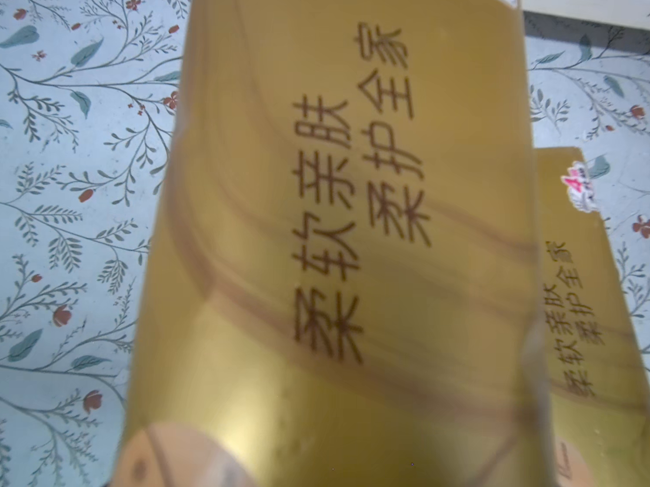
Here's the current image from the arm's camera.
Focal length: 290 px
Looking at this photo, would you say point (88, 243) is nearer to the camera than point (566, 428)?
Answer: no
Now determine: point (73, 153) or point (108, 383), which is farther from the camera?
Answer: point (73, 153)
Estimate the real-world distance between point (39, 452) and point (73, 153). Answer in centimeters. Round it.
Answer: 19
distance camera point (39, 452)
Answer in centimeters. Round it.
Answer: 18
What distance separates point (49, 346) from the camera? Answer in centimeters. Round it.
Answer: 20
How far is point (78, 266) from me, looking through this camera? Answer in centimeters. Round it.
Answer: 21
